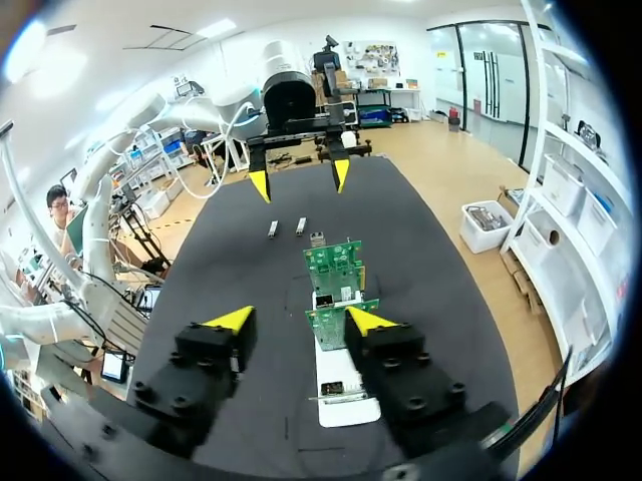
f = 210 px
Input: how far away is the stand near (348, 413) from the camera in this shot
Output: approximately 194 mm
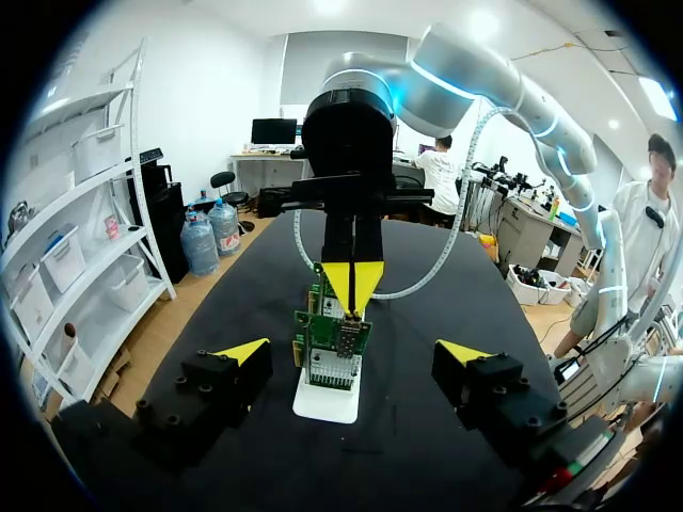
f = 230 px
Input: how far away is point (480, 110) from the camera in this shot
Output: approximately 2155 mm
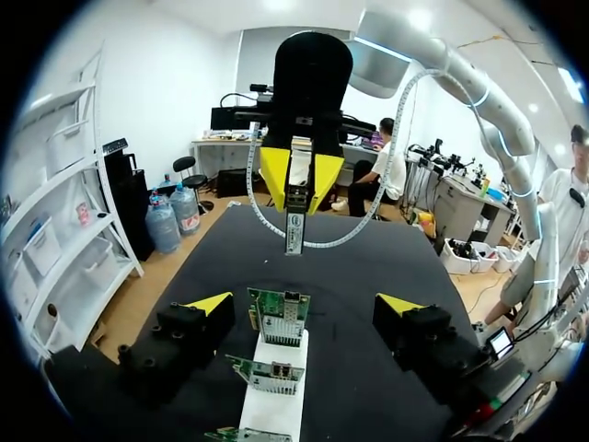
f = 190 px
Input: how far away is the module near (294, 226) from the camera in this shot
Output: approximately 144 mm
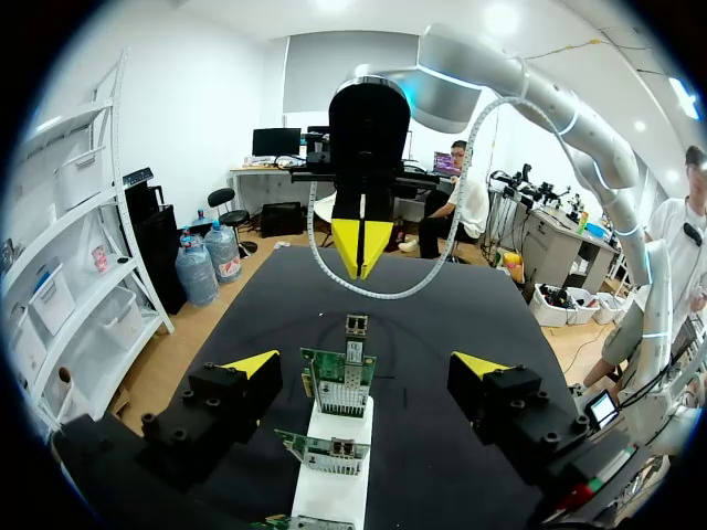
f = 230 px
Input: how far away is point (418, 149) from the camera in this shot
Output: approximately 2544 mm
